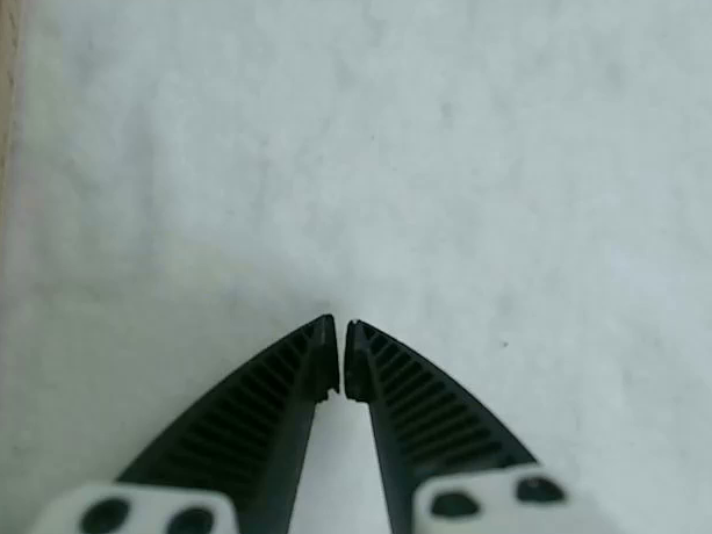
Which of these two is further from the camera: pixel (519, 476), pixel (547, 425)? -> pixel (547, 425)
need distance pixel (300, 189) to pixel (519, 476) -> 4.5 inches
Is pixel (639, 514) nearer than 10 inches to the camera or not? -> yes
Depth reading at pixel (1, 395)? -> 6.0 inches
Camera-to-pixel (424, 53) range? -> 7.2 inches
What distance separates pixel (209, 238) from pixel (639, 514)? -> 7.3 inches
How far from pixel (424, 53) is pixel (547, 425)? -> 5.5 inches
